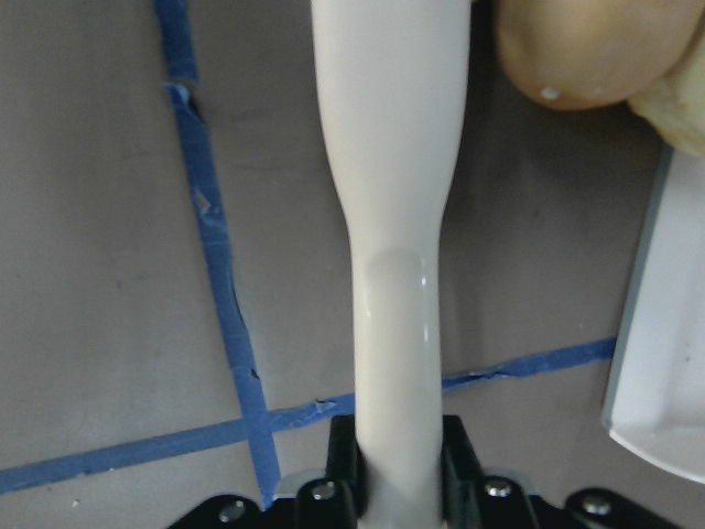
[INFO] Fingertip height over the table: 5.1 centimeters
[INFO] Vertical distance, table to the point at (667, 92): 3.3 centimeters
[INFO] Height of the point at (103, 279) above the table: 0.0 centimeters
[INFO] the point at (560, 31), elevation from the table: 4.8 centimeters
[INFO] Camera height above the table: 19.1 centimeters
